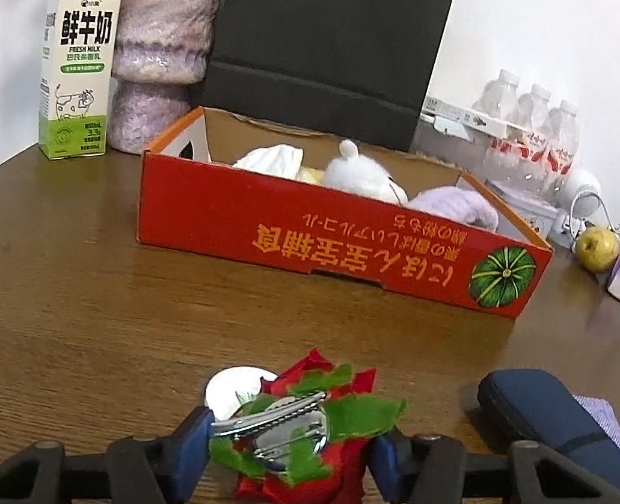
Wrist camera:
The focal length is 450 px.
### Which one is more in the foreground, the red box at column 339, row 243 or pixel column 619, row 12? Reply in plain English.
For the red box at column 339, row 243 versus pixel column 619, row 12, closer to the camera is the red box at column 339, row 243.

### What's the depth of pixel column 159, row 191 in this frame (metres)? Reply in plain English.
Pixel column 159, row 191 lies at roughly 0.298 meters from the camera.

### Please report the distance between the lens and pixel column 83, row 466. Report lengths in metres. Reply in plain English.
The scene depth at pixel column 83, row 466 is 0.084 meters.

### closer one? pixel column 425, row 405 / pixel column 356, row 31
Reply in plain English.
Between pixel column 425, row 405 and pixel column 356, row 31, the one closer to the camera is pixel column 425, row 405.

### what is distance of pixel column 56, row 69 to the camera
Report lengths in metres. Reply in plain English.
In this image, the depth of pixel column 56, row 69 is roughly 0.400 meters.

